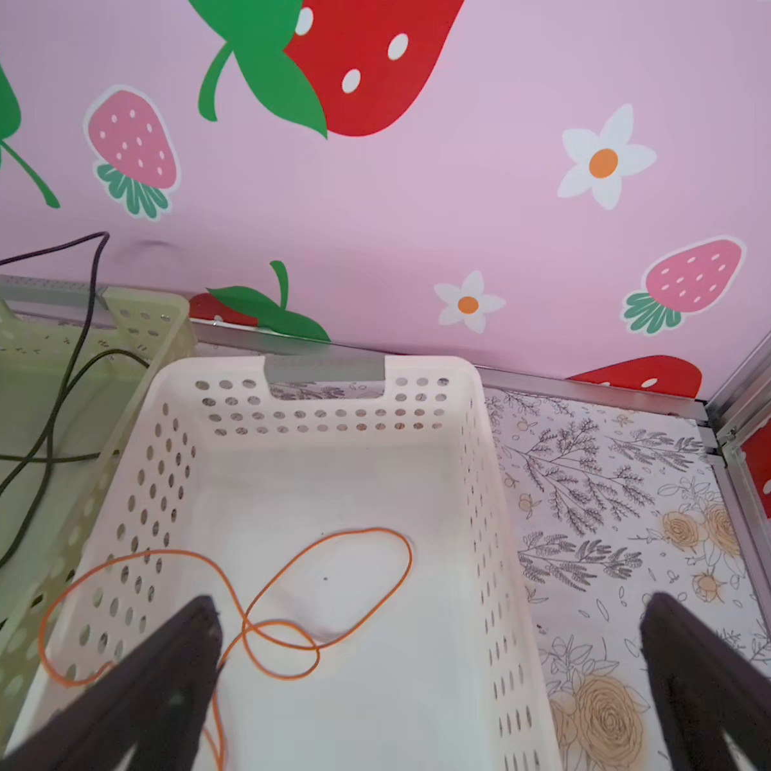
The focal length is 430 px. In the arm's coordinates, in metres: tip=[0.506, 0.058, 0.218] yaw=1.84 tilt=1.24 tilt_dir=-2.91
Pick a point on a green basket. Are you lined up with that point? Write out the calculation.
Green basket: pixel (141, 313)
Spot straight below the gripper: (388, 742)
Gap right in the picture ≈ -0.199 m
Gap up in the picture ≈ 0.224 m
Picture right, in the arm's axes = (cos(yaw), sin(yaw)) = (cos(1.84), sin(1.84)) = (-0.266, 0.964)
Picture up, in the arm's axes = (-sin(yaw), cos(yaw)) = (-0.964, -0.266)
Move = gap right * picture right + gap up * picture up = -0.199 * (-0.266, 0.964) + 0.224 * (-0.964, -0.266) = (-0.163, -0.251) m
Goal = tip + move = (0.506, 0.058) + (-0.163, -0.251) = (0.343, -0.193) m
Length of the move = sqrt((-0.163)^2 + (-0.251)^2) = 0.299 m
Lined up (within 0.02 m)? 0.299 >= 0.02, so no
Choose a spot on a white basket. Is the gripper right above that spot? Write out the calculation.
White basket: pixel (442, 373)
Spot straight below the gripper: (388, 742)
Gap right in the picture ≈ 0.023 m
Gap up in the picture ≈ 0.181 m
Picture right, in the arm's axes = (cos(yaw), sin(yaw)) = (cos(1.84), sin(1.84)) = (-0.266, 0.964)
Picture up, in the arm's axes = (-sin(yaw), cos(yaw)) = (-0.964, -0.266)
Move = gap right * picture right + gap up * picture up = 0.023 * (-0.266, 0.964) + 0.181 * (-0.964, -0.266) = (-0.181, -0.026) m
Goal = tip + move = (0.506, 0.058) + (-0.181, -0.026) = (0.325, 0.032) m
Length of the move = sqrt((-0.181)^2 + (-0.026)^2) = 0.183 m
Lined up (within 0.02 m)? 0.183 >= 0.02, so no
